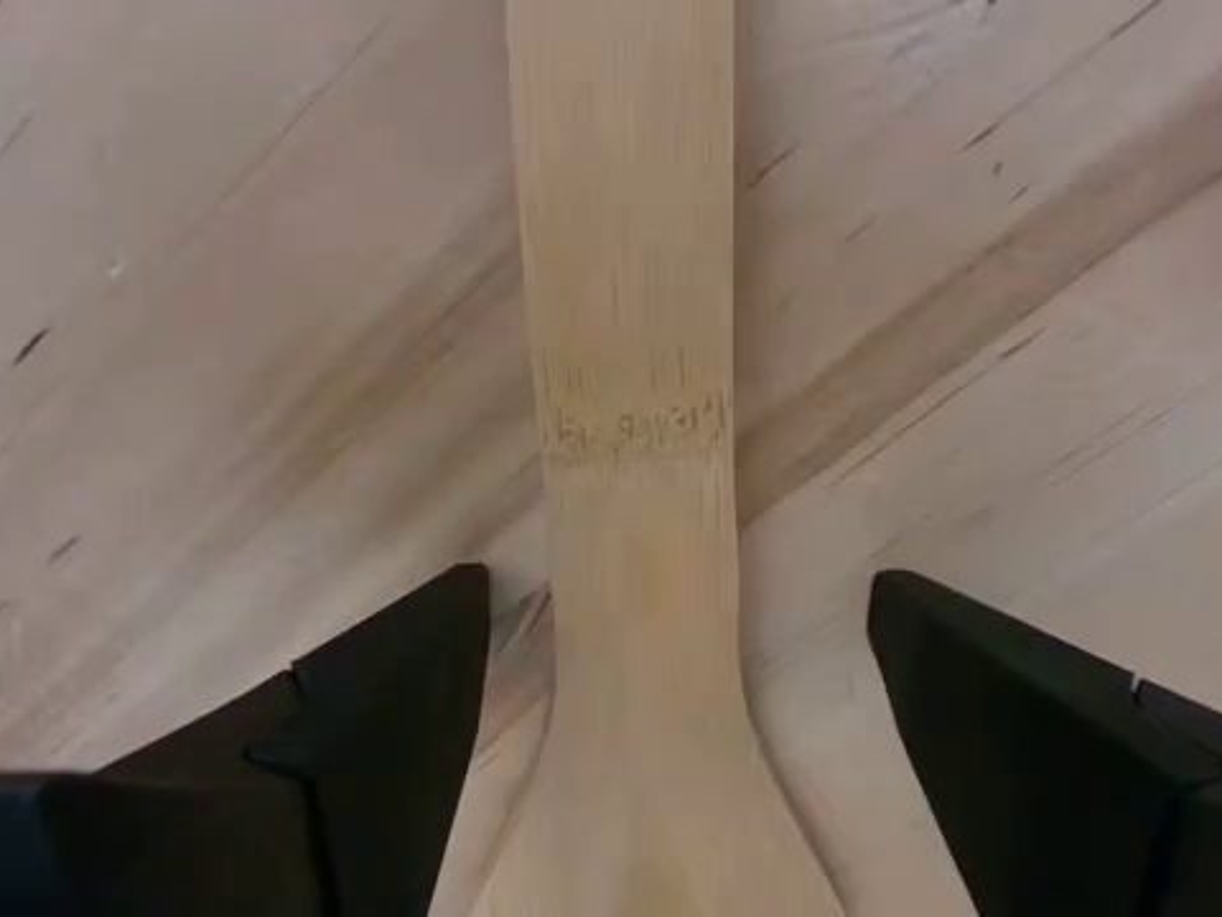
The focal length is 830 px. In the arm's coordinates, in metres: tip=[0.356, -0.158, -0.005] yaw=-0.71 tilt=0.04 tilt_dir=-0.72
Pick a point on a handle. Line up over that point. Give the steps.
Handle: at (619, 383)
Going straight down, the gripper lands at: (682, 609)
Gap right in the picture ≈ -0.009 m
Gap up in the picture ≈ 0.034 m
Picture right, in the arm's axes = (cos(yaw), sin(yaw)) = (cos(-0.71), sin(-0.71)) = (0.758, -0.652)
Picture up, in the arm's axes = (-sin(yaw), cos(yaw)) = (0.652, 0.758)
Move = gap right × picture right + gap up × picture up = -0.009 × (0.758, -0.652) + 0.034 × (0.652, 0.758) = (0.015, 0.032) m
Target = tip + move = (0.356, -0.158) + (0.015, 0.032) = (0.371, -0.126) m
Distance to move = √(0.015² + 0.032²) = 0.035 m
Lined up already (within 0.02 m)? 0.035 ≥ 0.02, so no
